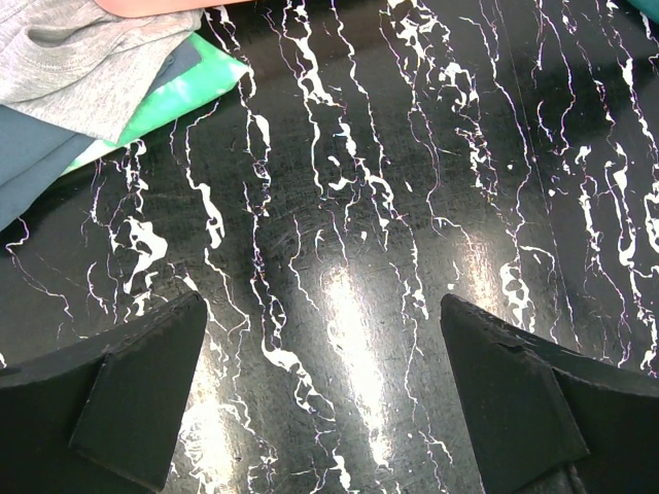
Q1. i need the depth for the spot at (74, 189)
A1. 0.303 m

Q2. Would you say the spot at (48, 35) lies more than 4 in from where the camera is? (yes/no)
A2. yes

